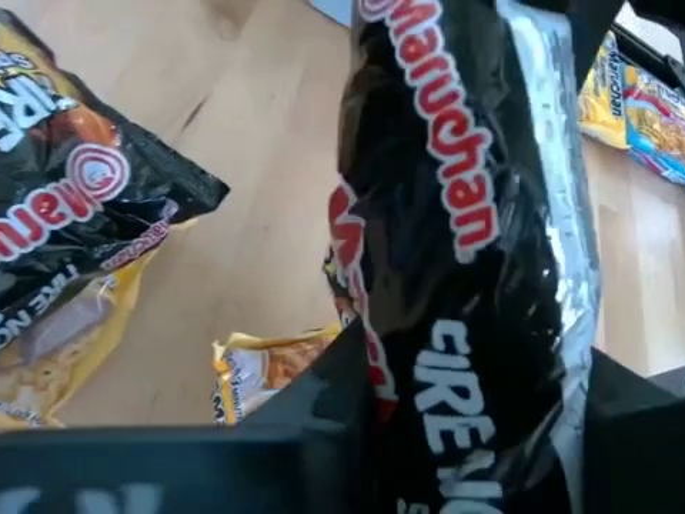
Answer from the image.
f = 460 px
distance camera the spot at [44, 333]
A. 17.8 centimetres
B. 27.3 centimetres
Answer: A.
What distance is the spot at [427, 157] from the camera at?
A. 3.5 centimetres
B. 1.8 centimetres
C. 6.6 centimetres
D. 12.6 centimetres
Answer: C.
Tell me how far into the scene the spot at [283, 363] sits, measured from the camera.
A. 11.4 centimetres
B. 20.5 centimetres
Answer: B.
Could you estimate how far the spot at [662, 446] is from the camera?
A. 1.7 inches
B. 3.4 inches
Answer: A.
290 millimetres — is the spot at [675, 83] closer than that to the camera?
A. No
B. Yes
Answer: A.
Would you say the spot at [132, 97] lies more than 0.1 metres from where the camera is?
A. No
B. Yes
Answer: B.
